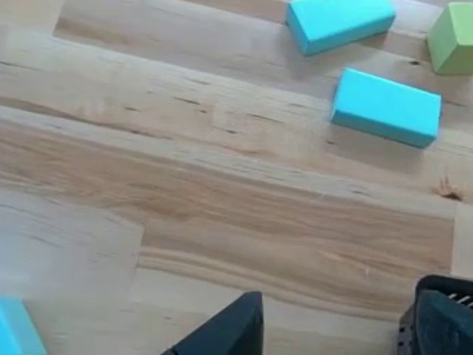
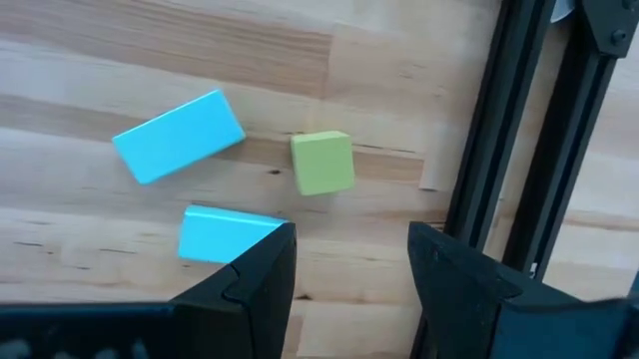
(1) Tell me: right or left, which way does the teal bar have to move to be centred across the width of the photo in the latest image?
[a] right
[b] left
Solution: [a] right
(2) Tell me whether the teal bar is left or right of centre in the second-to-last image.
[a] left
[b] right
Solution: [b] right
